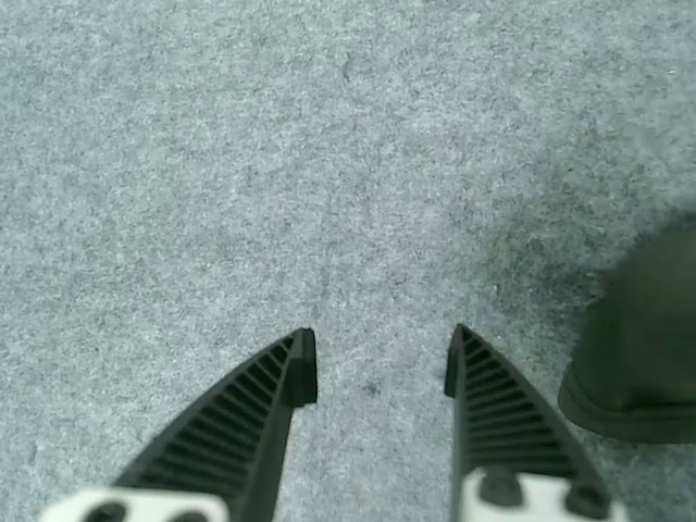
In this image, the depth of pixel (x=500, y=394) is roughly 0.102 m.
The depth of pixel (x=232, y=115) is 0.320 m.
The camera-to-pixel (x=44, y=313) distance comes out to 0.315 m.
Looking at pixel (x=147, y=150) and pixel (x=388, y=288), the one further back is pixel (x=147, y=150).
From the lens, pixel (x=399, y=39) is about 0.309 m away.
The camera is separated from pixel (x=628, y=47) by 0.282 m.
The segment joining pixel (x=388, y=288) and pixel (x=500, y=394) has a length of 0.177 m.
